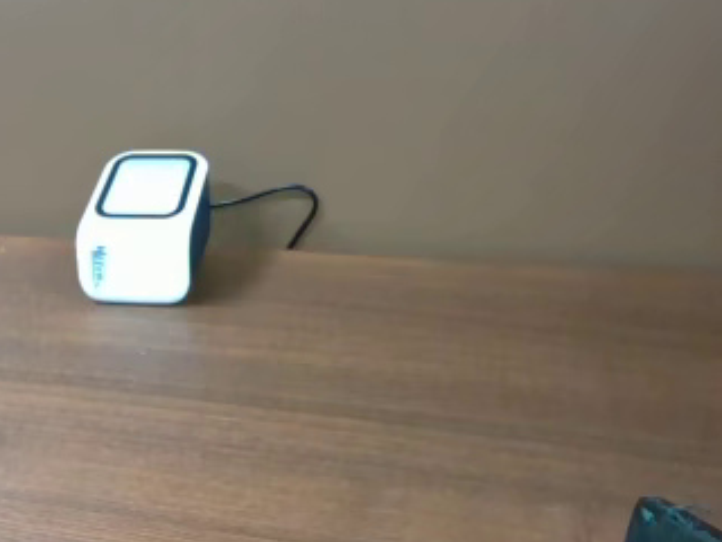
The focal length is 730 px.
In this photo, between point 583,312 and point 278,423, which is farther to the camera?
point 583,312

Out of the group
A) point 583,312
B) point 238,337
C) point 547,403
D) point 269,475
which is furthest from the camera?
point 583,312

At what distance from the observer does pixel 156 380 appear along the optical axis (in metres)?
0.46

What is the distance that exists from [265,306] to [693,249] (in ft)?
1.19

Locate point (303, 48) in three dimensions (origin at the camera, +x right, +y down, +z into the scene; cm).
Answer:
(-4.8, -18.2, 59.7)

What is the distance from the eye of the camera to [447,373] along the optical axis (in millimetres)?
483

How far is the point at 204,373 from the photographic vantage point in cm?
47.2

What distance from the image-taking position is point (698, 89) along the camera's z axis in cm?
58.8

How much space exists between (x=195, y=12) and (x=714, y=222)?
0.46m

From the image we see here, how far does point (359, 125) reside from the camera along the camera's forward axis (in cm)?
62.1

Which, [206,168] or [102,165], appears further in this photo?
[102,165]

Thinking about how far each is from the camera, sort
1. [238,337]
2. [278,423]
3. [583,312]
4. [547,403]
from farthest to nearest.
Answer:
[583,312]
[238,337]
[547,403]
[278,423]

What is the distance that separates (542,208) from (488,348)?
179mm

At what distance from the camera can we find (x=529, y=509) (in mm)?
375

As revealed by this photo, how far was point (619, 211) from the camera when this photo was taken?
635 mm

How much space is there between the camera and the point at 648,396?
0.47 m

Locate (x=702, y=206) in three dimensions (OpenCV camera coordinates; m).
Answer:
(0.274, -0.052, 0.627)

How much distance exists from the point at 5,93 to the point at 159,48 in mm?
157

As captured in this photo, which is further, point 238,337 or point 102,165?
point 102,165

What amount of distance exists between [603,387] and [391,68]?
0.966 feet

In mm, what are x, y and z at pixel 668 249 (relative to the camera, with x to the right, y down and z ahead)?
(255, -18, 647)

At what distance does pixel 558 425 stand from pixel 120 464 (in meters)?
0.25

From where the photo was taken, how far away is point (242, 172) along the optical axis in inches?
25.54
